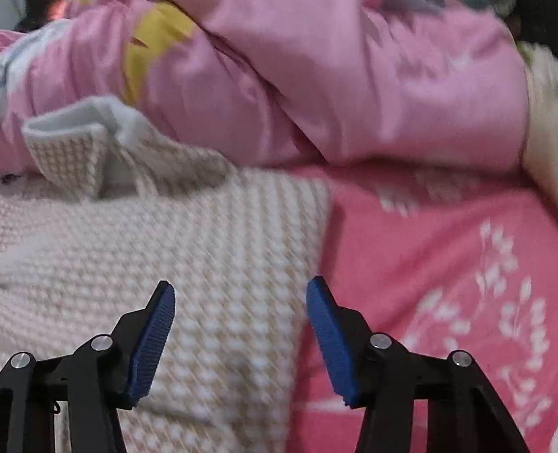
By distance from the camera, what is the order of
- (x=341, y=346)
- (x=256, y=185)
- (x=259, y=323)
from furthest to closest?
(x=256, y=185) → (x=259, y=323) → (x=341, y=346)

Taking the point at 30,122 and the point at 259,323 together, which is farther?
the point at 30,122

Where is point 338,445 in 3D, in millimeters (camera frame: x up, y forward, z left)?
(-130, 138, -40)

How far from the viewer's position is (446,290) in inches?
7.45

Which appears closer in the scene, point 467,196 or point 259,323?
point 259,323

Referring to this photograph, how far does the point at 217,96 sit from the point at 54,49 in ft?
0.737

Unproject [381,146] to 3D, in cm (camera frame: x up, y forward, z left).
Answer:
(6.5, 23.0, -8.7)

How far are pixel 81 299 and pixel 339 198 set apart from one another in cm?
24.4

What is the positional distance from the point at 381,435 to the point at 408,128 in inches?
8.46

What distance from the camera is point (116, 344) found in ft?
0.234

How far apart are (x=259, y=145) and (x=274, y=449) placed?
0.250m

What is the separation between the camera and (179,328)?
183 millimetres

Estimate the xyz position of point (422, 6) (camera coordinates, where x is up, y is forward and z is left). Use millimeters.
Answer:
(345, 335, -249)

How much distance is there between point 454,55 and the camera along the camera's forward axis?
25.6cm

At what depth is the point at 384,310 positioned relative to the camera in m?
0.187

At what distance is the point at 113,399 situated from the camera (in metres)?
0.057

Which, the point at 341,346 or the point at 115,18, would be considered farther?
the point at 115,18

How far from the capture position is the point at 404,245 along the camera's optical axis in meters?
0.220

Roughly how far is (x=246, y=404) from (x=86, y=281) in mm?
171

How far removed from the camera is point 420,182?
262 millimetres

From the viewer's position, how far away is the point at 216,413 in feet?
0.475

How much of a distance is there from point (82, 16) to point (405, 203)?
16.27 inches

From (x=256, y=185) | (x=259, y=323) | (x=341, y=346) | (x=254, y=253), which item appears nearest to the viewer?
(x=341, y=346)
